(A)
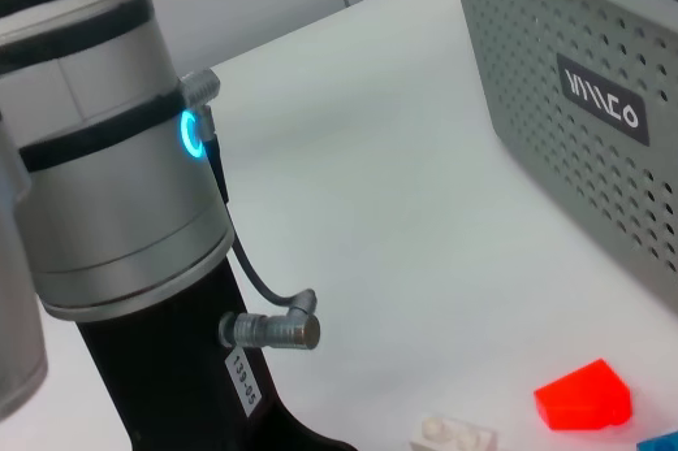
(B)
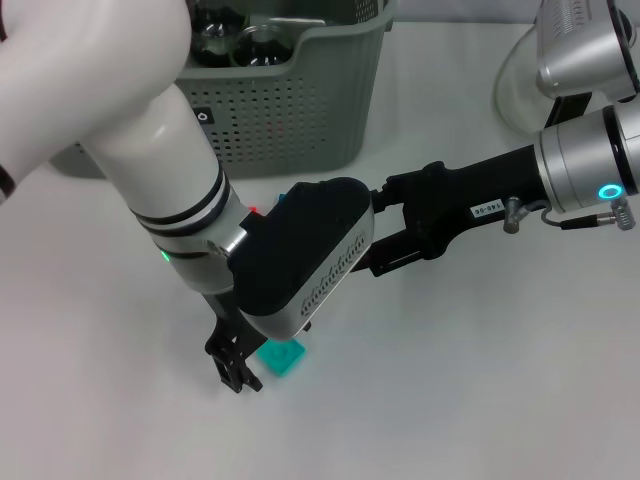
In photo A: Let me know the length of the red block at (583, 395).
I'd guess 3.4 cm.
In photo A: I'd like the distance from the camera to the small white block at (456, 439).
Estimated at 32.0 cm.
